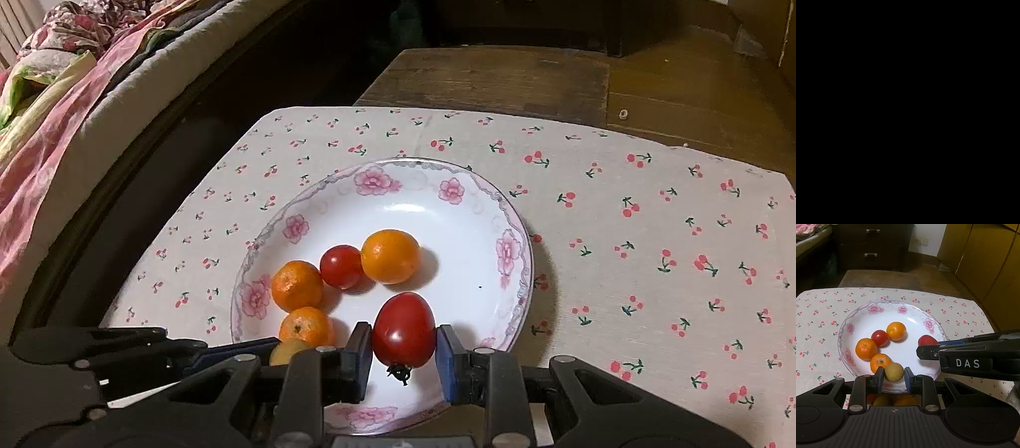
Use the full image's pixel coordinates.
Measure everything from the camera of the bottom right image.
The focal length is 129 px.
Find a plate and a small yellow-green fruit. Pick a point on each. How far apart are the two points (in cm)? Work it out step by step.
Plate: pixel (890, 305), depth ≈ 26.3 cm
Small yellow-green fruit: pixel (894, 372), depth ≈ 14.3 cm
Offset in the image plane ≈ 11.0 cm
Depth offset = 26.3 - 14.3 = 12.0 cm
Total distance = √(offset in the image plane² + depth offset²) = √(11.0² + 12.0²) = 16.3 cm
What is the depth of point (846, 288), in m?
0.317
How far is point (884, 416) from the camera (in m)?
0.054
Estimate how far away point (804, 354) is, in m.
0.192
